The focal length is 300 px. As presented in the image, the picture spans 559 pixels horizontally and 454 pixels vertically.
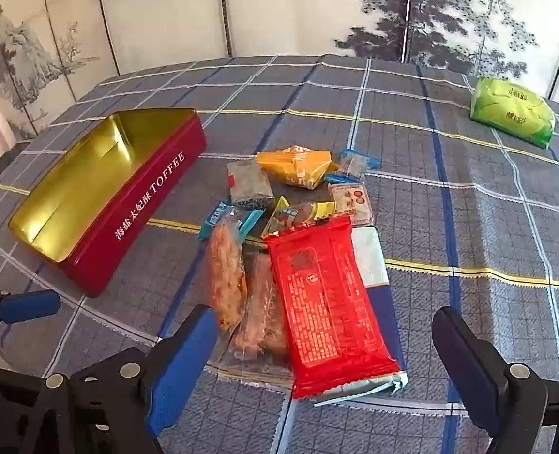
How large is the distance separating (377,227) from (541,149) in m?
0.32

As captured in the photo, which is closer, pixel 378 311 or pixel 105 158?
pixel 378 311

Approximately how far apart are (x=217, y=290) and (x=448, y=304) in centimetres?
16.5

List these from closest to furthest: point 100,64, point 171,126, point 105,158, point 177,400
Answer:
point 177,400, point 171,126, point 105,158, point 100,64

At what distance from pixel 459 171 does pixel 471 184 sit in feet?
0.08

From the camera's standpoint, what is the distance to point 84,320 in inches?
8.47

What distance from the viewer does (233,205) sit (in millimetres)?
244

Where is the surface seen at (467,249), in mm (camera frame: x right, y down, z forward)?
(159, 19, 216)

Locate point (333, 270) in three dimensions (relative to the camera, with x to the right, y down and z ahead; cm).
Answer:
(3.3, 2.7, 18.1)

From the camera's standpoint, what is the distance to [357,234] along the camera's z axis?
21.5 cm

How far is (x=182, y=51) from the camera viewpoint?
0.80m

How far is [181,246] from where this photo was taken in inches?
10.09

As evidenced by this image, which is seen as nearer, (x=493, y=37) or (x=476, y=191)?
(x=476, y=191)

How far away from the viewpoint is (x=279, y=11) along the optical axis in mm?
637

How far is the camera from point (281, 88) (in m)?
0.45

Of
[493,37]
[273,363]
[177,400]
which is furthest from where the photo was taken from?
[493,37]

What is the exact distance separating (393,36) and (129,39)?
85.6 centimetres

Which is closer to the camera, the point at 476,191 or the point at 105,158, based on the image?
the point at 476,191

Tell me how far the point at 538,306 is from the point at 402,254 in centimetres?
13.2

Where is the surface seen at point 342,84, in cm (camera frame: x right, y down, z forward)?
(9.9, -23.8, 44.8)

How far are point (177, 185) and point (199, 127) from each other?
76 millimetres

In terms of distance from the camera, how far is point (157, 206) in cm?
29.3

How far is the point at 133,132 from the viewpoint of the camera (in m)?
0.38
